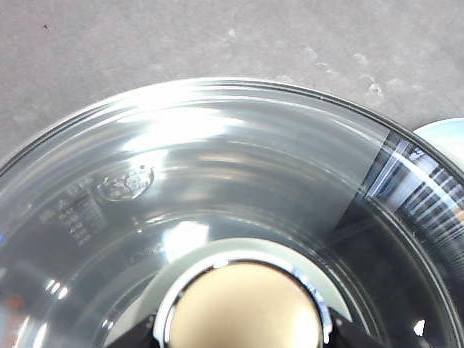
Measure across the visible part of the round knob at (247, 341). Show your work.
Real span ~ 3.5 cm
Opposite edges: (169, 341), (321, 341)
Apparent span = 321 - 169 = 152 px
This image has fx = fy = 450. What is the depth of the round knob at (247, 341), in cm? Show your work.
Depth = focal length * real span / apparent span = 450 * 3.5 / 152 = 10.4 cm
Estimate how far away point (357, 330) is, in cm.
11.4
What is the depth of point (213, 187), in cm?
18.8
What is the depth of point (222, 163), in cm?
18.4
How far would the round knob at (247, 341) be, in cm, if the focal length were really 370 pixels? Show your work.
Depth = focal length * real span / apparent span = 370 * 3.5 / 152 = 8.5 cm
